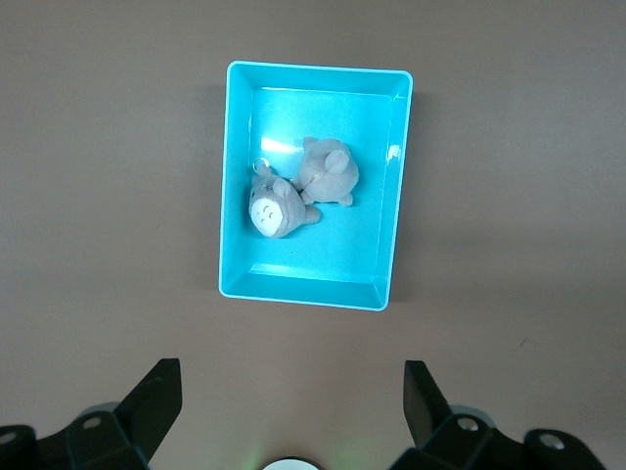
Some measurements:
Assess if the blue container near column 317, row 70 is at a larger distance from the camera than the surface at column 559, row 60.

No.

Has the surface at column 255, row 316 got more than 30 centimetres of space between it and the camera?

Yes.

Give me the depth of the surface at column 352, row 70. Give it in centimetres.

I'd estimate 47.9 centimetres.

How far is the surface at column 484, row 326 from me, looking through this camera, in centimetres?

Approximately 63.0 centimetres.

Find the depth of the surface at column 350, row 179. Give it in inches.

Close to 21.5 inches.

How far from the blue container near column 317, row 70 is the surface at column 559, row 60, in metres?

~0.371 metres

